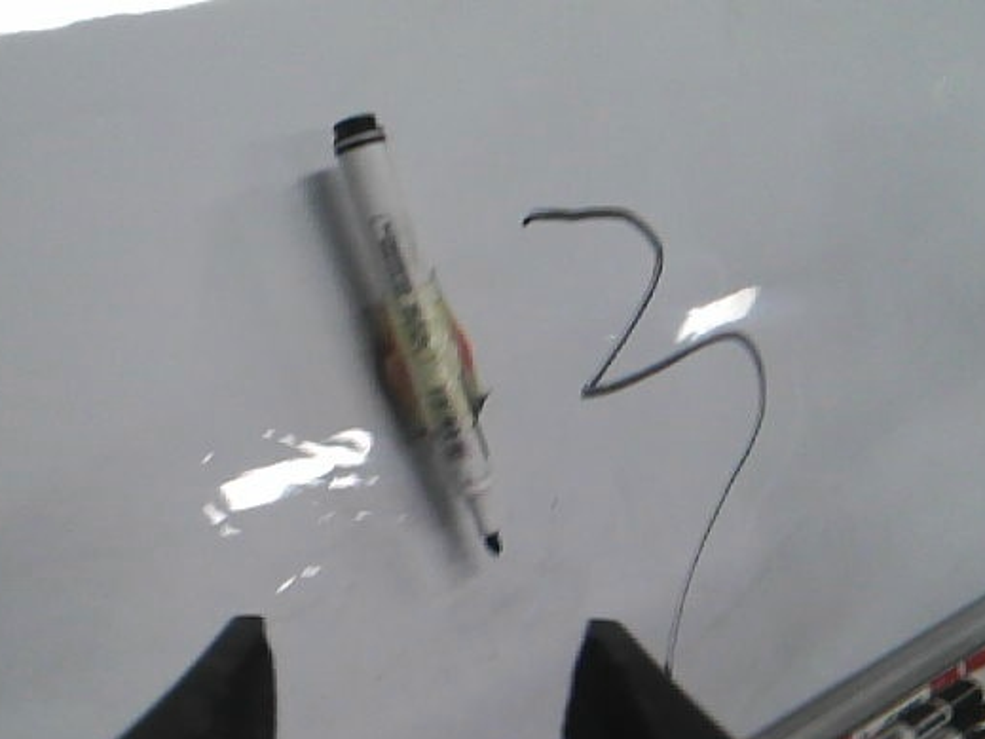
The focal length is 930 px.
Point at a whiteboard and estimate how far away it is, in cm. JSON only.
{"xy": [92, 293], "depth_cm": 24.4}
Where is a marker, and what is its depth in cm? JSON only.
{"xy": [429, 342], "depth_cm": 26.4}
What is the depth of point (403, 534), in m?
0.285
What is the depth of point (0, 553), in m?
0.238
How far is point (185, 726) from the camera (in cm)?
8.5
